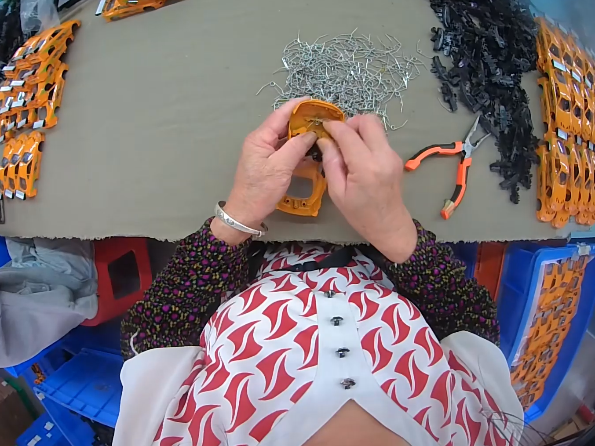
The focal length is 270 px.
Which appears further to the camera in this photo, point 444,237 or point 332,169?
point 444,237

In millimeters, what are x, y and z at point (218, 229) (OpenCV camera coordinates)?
(-78, 7, 264)

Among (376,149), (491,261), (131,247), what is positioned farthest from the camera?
(131,247)

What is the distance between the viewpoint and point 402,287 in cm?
29.4

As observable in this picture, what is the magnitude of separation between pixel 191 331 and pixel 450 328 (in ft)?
1.02

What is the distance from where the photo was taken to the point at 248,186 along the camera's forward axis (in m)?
0.25

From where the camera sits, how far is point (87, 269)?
23.42 inches

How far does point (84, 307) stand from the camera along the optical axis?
1.549ft

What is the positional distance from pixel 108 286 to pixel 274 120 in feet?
2.57

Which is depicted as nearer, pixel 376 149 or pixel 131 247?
pixel 376 149

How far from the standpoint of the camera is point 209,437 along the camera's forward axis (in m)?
0.14

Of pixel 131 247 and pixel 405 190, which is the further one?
pixel 131 247

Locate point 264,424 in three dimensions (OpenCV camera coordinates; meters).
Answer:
(-0.020, 0.141, 0.151)

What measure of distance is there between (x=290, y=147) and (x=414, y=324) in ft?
0.71

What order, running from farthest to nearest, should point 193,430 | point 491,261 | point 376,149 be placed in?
point 491,261
point 376,149
point 193,430

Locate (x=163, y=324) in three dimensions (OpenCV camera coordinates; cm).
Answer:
(-14.6, 11.3, 25.9)

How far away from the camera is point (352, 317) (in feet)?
0.81

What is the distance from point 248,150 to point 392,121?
19.8 centimetres

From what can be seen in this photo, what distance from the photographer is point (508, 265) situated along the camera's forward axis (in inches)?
18.74

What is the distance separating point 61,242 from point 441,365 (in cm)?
83.2

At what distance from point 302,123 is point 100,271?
0.77 meters

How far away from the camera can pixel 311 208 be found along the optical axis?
0.32 m

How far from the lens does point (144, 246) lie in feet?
2.90
